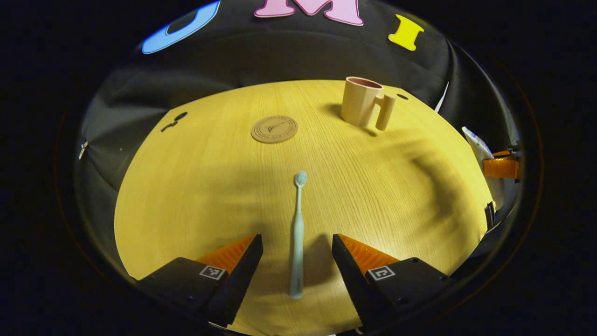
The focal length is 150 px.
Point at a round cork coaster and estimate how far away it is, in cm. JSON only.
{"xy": [274, 129], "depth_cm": 26.0}
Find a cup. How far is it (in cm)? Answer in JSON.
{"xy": [364, 91], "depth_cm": 19.7}
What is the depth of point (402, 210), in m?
0.158
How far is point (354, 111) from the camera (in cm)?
24.2
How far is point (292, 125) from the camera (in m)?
0.266
